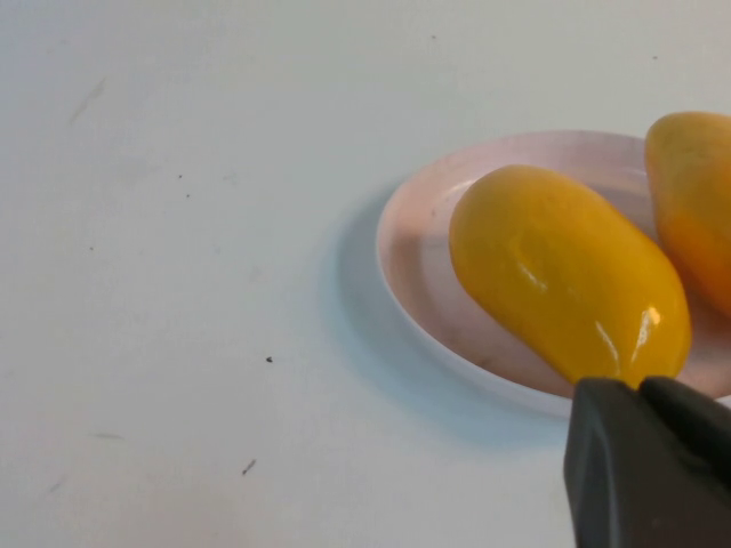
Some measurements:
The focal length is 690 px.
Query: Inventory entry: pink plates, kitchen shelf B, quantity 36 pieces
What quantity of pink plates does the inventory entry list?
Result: The inventory entry lists 36 pieces.
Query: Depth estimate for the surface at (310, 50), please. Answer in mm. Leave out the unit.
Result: 514
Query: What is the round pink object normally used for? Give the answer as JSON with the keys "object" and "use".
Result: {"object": "plate", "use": "holding or serving food"}
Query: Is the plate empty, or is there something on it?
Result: The plate is not empty; it has yellow-orange fruit on it.
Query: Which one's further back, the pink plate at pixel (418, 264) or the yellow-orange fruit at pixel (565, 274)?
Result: pink plate
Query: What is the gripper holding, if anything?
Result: The gripper isn't holding anything.
